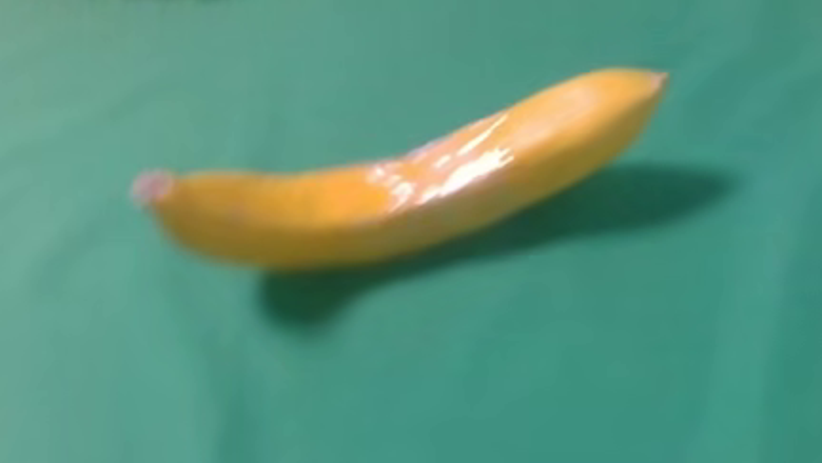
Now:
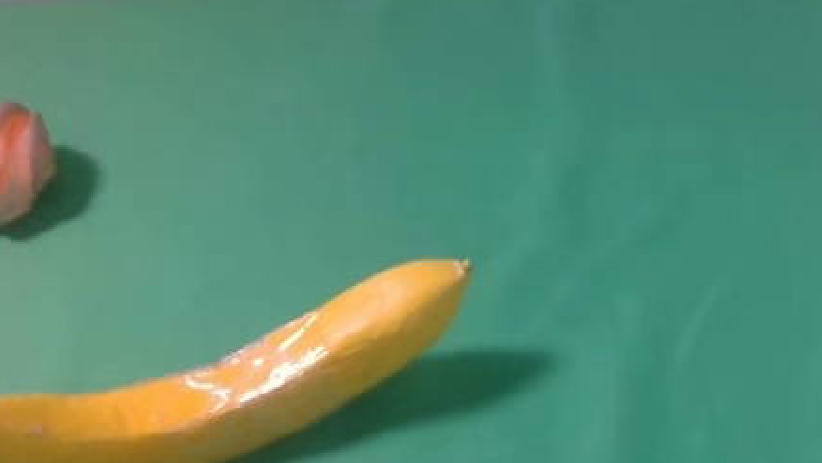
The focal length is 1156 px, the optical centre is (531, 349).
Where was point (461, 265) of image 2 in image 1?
[657, 78]
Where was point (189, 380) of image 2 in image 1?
[377, 169]
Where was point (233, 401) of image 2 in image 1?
[416, 197]
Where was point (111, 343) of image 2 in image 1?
[299, 117]
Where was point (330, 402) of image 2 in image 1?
[509, 208]
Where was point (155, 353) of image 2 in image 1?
[341, 132]
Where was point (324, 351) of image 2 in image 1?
[509, 156]
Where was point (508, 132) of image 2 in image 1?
out of view
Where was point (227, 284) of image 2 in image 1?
[414, 65]
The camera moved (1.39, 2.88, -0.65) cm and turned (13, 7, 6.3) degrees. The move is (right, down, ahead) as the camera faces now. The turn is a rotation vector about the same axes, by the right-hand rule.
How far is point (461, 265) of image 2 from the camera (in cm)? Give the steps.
Match in image 1: (657, 78)
Lens distortion: small
Corrected for the turn = (657, 78) rotated by (-13, -7, -6.3) degrees = (498, 341)
Disparity in y = 341 − 265 = 76 px
Pixels from centre = 341 − 349 = -8 px
Depth = (focal length × move down − pixels from centre × move ahead) ÷ disparity = (1156 × 2.88 − (-8) × (-0.65)) ÷ 76 = (3329.28 − 5.2) ÷ 76 = 3324.08 ÷ 76 = 43.7 cm
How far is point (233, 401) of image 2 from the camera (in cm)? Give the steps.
Match in image 1: (416, 197)
Lens distortion: small
Corrected for the turn = (416, 197) rotated by (-13, -7, -6.3) degrees = (269, 482)
Disparity in y = 482 − 401 = 81 px
Pixels from centre = 482 − 349 = 133 px
Depth = (focal length × move down − pixels from centre × move ahead) ÷ disparity = (1156 × 2.88 − 133 × (-0.65)) ÷ 81 = (3329.28 − (-86.45)) ÷ 81 = 3415.73 ÷ 81 = 42.2 cm
